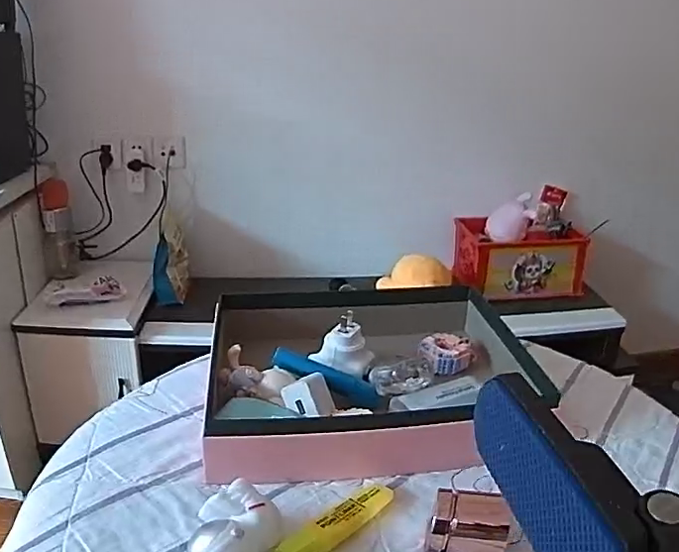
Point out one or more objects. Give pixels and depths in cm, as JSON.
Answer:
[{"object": "pink box", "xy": [336, 449], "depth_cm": 44.6}, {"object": "yellow highlighter", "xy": [336, 526], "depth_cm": 39.0}, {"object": "rose-gold cylinder", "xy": [470, 536], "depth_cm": 36.3}]

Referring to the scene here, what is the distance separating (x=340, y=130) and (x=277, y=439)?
1235 mm

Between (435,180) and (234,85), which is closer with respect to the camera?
(234,85)

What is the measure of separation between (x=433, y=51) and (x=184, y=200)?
2.548 ft

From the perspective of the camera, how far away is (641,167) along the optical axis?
1.704m

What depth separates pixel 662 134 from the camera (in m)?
1.677

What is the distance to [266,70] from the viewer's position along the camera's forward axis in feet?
4.897

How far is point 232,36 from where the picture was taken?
4.765ft

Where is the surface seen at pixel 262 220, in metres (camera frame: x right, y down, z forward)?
(-0.207, -0.149, 1.624)

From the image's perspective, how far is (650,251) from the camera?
1802mm

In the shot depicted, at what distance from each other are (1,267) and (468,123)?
1234 millimetres

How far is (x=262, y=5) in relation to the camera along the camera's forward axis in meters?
1.436

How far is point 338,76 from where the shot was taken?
59.81 inches

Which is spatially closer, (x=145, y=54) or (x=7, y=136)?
(x=7, y=136)

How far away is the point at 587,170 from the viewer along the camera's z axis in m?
1.685

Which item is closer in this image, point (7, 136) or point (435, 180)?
point (7, 136)

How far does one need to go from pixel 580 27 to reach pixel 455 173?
0.569 m

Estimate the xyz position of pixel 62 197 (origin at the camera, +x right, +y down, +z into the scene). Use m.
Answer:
(-0.705, -0.194, 1.441)
